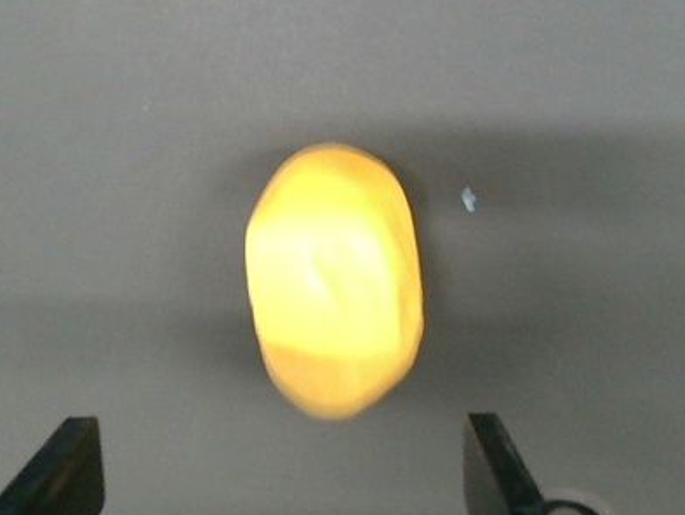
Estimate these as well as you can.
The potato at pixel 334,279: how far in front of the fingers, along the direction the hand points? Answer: Something like 2.0 in.
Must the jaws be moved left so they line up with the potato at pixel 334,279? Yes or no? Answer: No.
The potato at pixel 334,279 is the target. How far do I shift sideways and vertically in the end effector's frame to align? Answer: Move 0.5 in to the right and 1.4 in up.
